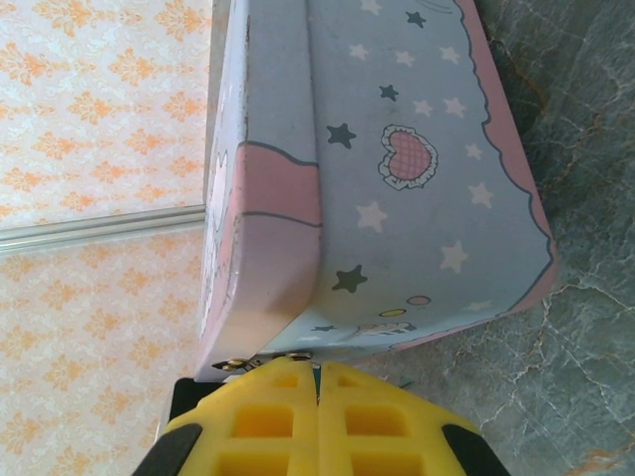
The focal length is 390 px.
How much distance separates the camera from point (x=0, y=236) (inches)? Point (x=0, y=236) appears at a camera distance of 27.5 in.
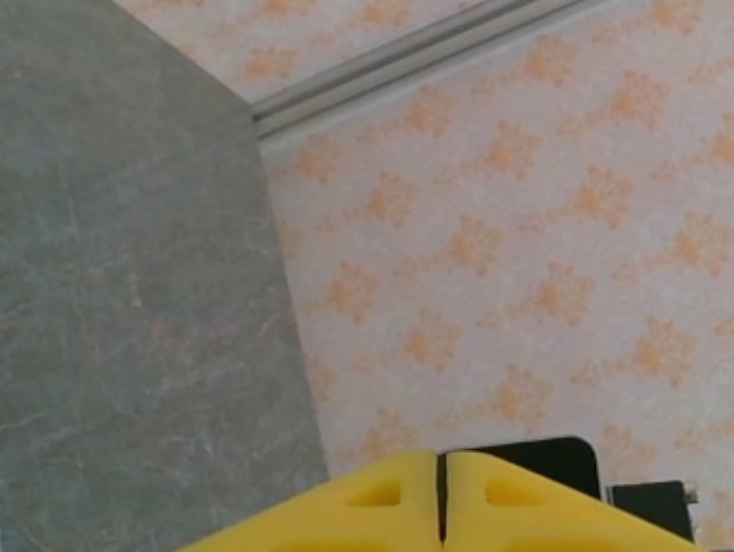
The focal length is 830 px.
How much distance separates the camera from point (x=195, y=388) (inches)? Point (x=195, y=388) appears at a camera distance of 22.0 in.
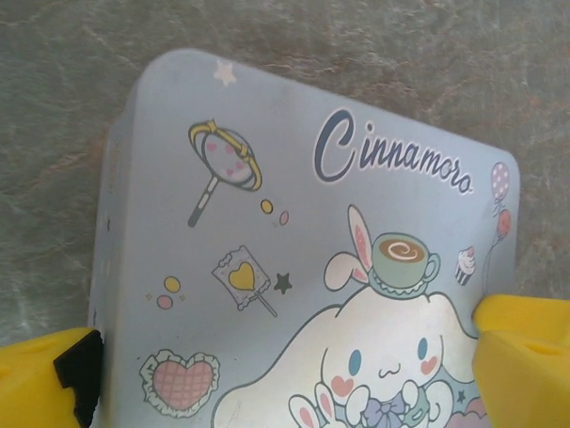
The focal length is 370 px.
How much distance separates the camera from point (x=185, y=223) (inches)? Point (x=185, y=223) appears at a camera distance of 3.6 in.
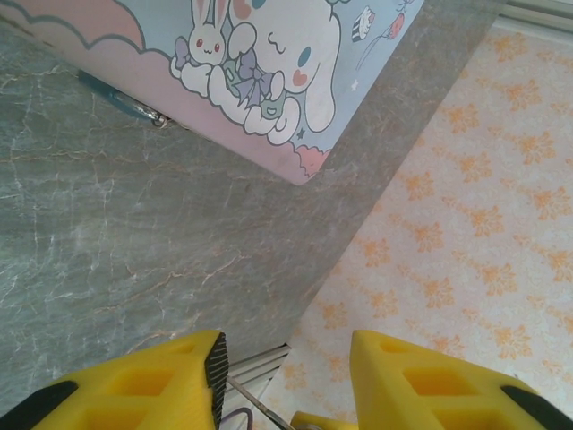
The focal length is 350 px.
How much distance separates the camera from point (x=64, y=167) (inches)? Point (x=64, y=167) appears at a camera distance of 6.6 in.
